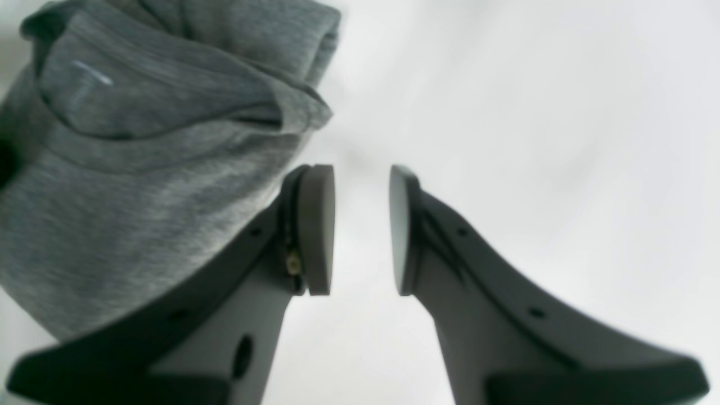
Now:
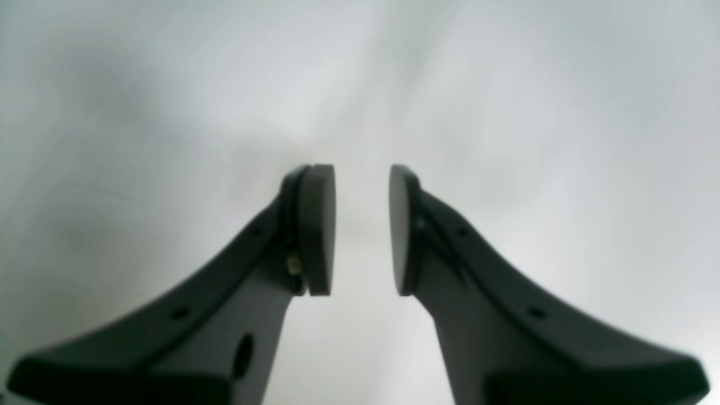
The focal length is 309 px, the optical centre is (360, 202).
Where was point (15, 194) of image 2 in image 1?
[24, 352]
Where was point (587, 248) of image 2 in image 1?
out of view
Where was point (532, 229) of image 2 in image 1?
out of view
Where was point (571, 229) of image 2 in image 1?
out of view
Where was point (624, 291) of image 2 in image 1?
out of view
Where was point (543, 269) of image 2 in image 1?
out of view
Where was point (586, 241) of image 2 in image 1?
out of view
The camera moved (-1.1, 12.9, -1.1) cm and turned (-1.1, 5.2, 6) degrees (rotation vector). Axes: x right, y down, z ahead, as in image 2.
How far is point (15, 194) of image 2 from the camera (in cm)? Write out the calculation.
Match in image 1: (24, 352)
Lens distortion: too large to triangulate
Estimated depth ~ 19.9 cm
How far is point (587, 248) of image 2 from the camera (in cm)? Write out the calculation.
Match in image 1: out of view, so can't triangulate
Estimated depth ~ 22.9 cm
